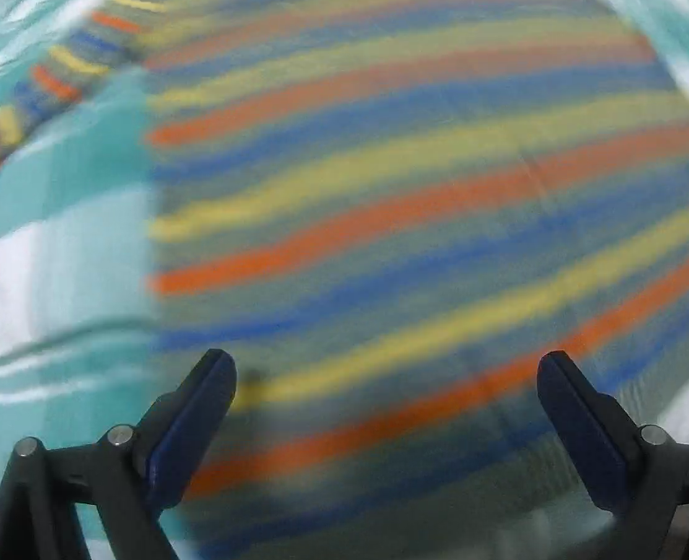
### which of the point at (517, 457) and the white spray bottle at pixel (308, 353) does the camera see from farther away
Not in this picture.

### depth from camera for the point at (309, 478)
0.134 m.

### From this vantage point, how far off is the point at (569, 44)?
0.201 m.

### Given 0.08 m, is the striped sweater at pixel (420, 183) nearer the camera than that? (yes/no)
No.

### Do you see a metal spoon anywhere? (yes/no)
No.

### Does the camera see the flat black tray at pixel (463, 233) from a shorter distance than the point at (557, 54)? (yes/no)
Not in view.

